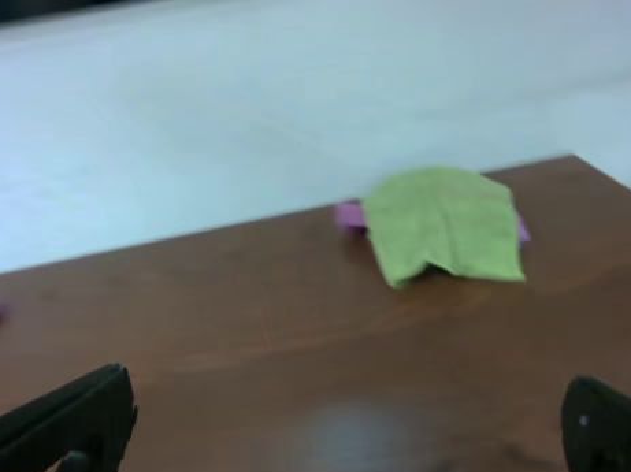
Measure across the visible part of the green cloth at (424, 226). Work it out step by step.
Real span ≈ 21.7 cm
Opposite edges: (368, 229), (516, 222)
Span in the image = √((516 - 368)² + (229 - 222)²) = 148 px
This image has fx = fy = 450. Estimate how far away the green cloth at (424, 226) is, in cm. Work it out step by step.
Distance = focal length · real span / span in the image = 450 · 21.7 / 148 = 66.0 cm
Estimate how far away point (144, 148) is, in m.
0.755
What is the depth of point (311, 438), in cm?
45.6
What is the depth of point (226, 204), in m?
0.828
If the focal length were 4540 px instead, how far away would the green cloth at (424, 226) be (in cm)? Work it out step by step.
Distance = focal length · real span / span in the image = 4540 · 21.7 / 148 = 665.7 cm
